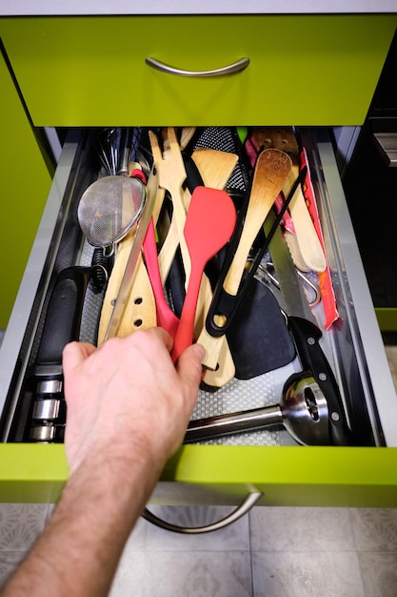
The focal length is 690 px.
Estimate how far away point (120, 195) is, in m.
0.715
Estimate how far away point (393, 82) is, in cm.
68.1
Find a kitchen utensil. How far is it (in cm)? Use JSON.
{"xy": [174, 187], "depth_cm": 72.5}
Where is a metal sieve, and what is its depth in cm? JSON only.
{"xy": [110, 209], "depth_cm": 70.6}
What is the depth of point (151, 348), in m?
0.548
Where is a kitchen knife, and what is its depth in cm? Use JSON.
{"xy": [308, 337], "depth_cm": 65.7}
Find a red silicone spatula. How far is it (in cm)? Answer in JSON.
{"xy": [201, 250], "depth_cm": 66.6}
